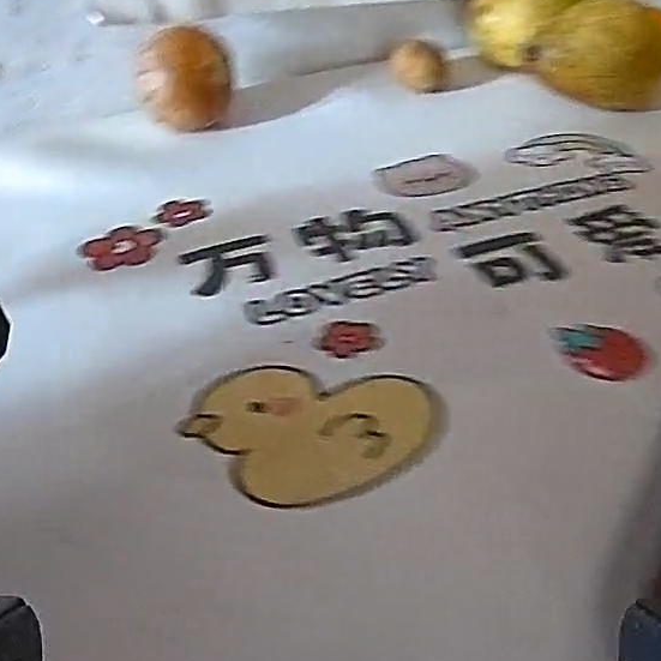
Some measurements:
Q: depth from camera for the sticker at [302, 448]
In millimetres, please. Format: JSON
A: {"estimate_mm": 246}
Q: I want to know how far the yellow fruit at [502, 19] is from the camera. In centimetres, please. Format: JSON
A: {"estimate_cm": 41.8}
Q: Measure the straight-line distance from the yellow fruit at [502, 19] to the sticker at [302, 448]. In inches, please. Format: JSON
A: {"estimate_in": 11.0}
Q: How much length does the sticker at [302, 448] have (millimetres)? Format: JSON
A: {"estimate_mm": 71}
